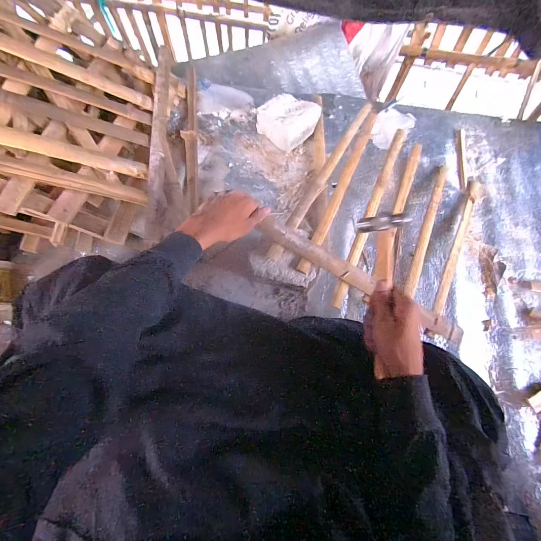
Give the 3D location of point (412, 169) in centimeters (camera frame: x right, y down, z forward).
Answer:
(34.1, -24.4, 71.7)

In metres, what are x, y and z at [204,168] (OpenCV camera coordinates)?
(-0.164, -0.255, 0.742)

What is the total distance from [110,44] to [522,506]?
1.249 meters

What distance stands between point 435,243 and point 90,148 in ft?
2.574

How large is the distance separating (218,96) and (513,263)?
0.849m

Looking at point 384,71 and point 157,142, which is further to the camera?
point 384,71

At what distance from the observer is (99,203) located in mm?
624

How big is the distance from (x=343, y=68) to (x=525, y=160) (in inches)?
26.76

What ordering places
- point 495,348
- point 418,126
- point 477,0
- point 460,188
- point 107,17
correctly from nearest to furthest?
point 495,348, point 460,188, point 418,126, point 477,0, point 107,17

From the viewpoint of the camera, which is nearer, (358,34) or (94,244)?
(94,244)

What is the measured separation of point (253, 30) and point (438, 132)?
102.4 centimetres

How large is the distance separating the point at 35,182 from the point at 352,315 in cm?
65.8

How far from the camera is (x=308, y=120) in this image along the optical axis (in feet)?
2.443

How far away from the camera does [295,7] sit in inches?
42.23

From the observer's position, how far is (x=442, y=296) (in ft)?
1.954

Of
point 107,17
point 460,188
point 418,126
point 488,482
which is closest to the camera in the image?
point 488,482

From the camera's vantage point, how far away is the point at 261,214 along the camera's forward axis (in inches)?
21.91

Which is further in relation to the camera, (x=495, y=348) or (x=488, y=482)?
(x=495, y=348)

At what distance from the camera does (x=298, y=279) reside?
57.4cm

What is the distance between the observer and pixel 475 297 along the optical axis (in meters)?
0.649

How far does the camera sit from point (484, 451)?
0.381 metres

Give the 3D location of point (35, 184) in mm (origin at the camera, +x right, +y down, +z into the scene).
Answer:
(-444, -162, 562)

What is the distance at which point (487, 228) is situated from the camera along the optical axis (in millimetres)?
715
